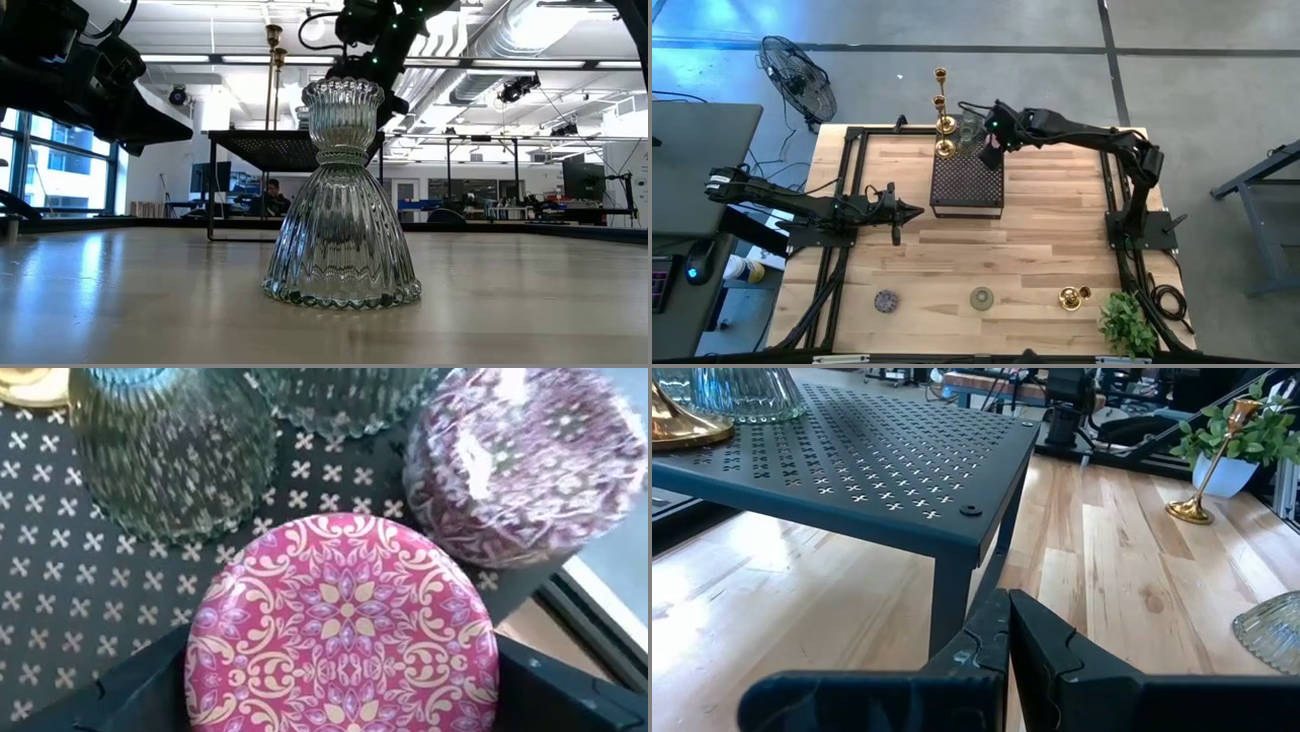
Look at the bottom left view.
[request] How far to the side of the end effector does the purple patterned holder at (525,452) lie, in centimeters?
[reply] 5.1 right
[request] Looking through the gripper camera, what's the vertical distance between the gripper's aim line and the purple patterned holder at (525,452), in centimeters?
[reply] 4.4 up
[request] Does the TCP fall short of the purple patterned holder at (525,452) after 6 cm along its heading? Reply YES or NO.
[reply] NO
